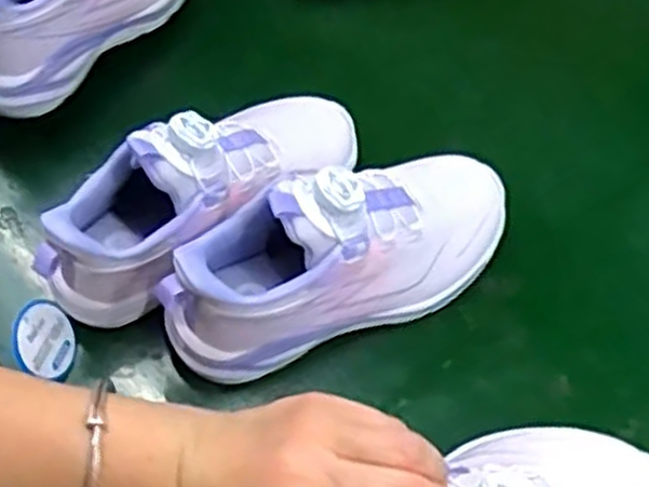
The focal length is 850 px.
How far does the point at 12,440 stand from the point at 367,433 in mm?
153

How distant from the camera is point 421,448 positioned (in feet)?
1.177

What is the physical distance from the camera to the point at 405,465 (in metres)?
0.352

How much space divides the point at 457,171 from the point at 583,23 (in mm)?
197

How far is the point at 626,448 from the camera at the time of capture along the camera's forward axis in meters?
0.482

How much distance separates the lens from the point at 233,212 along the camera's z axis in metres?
0.475

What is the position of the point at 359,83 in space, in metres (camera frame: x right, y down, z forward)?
(0.021, -0.113, 0.621)

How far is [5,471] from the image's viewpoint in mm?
355

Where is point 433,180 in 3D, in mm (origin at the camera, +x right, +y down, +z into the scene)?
(61, -37, 533)

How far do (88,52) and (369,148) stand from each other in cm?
19.9

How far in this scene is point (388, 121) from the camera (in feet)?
1.979

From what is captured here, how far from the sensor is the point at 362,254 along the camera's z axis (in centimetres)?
46.6

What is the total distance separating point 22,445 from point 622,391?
1.135 ft

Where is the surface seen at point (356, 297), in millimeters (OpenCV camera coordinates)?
(15, 30, 489)

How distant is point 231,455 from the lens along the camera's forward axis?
37.3 centimetres

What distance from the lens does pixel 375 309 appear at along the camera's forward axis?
510 mm
